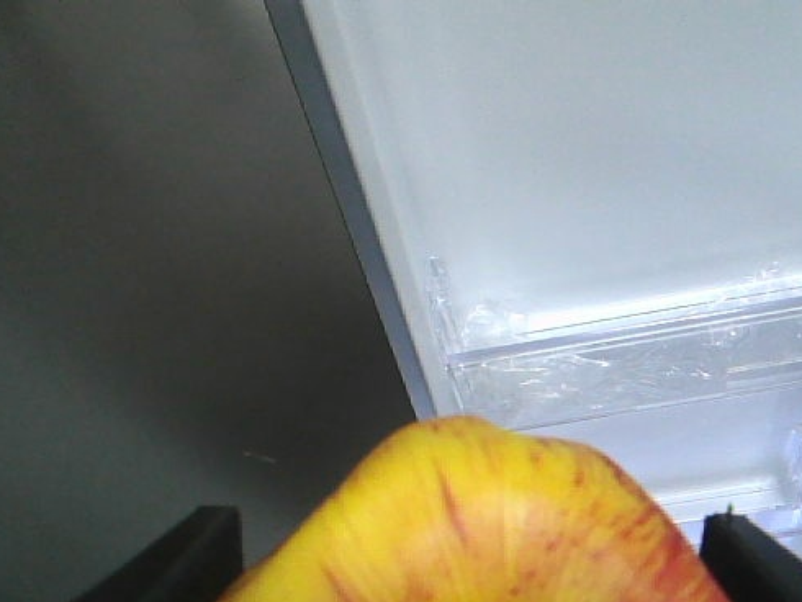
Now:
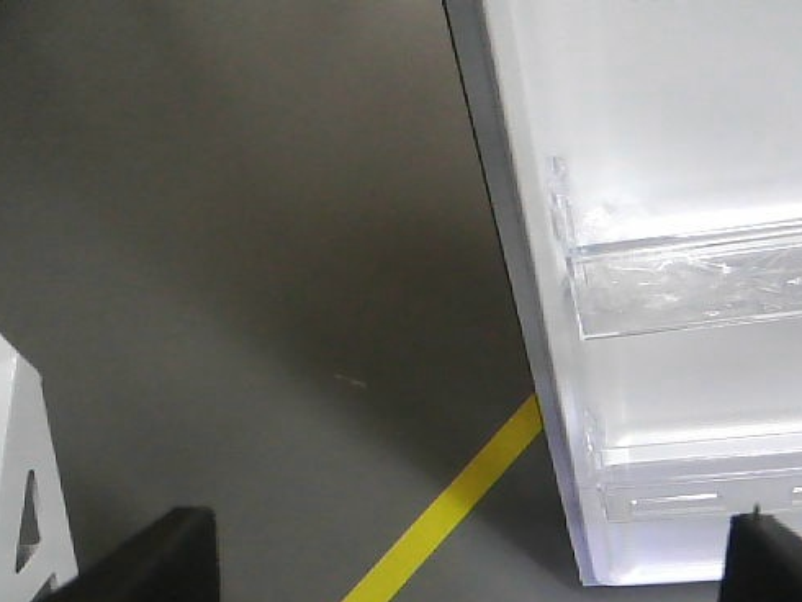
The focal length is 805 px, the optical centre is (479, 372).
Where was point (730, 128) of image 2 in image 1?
[600, 228]
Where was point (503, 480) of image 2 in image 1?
hidden
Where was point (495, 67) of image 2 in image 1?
[360, 185]
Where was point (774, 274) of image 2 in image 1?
[651, 365]
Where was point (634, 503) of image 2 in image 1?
hidden
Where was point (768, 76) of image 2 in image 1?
[630, 180]
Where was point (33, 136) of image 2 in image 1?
out of view
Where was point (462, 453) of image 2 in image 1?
hidden
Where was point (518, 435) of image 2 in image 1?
hidden
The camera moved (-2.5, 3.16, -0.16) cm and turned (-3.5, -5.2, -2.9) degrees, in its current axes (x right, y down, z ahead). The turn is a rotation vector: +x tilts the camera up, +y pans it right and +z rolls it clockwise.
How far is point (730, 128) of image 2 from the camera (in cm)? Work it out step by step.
Same point in image 1: (600, 228)
Lens distortion: small
Corrected for the turn = (600, 228) rotated by (3.5, 5.2, 2.9) degrees = (687, 182)
Parallax in y = 182 - 128 = 54 px
Pixels from centre = 182 - 372 = -190 px
Depth = (focal length * move down - pixels from centre * move ahead) / parallax = (805 * 3.16 - (-190) * (-0.16)) / 54 = (2543.8 - 30.4) / 54 = 2513.4 / 54 = 46.5 cm
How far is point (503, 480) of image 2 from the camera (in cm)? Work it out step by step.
Same point in image 1: hidden, so can't triangulate
Depth: about 122.6 cm
